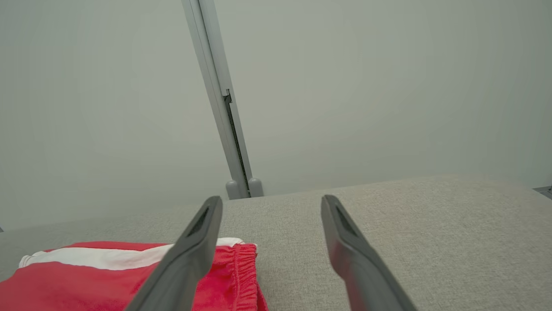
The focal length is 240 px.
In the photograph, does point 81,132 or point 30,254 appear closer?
point 30,254

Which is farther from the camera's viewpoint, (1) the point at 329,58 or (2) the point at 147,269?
(1) the point at 329,58

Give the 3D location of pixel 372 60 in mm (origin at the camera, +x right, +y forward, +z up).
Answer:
(227, 604, 222)

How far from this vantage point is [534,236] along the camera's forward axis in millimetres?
246

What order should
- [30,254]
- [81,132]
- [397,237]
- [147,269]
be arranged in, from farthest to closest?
[81,132], [30,254], [397,237], [147,269]

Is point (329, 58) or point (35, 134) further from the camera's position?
point (35, 134)

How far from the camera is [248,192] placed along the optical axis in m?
0.761

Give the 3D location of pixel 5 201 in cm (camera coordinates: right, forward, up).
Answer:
(-93.7, 76.7, -15.3)

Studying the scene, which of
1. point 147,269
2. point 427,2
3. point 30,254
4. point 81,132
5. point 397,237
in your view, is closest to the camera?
point 147,269

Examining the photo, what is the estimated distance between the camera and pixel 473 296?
7.63 inches

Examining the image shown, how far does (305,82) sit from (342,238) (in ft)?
1.918

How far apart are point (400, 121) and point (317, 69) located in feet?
0.840

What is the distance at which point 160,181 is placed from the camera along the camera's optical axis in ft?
2.416

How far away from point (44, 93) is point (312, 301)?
0.842 meters

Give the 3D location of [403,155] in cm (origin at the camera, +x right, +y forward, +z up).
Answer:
(35.5, 69.1, 0.0)

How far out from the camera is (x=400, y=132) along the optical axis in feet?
2.190

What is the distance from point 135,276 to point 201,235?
0.683 feet

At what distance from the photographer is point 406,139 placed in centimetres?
67.5

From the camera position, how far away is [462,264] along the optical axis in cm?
22.6

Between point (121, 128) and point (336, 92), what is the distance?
591mm

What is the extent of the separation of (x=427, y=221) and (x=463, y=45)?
0.509 m

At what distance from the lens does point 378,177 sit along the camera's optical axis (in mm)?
716

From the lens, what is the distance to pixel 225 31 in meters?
0.587
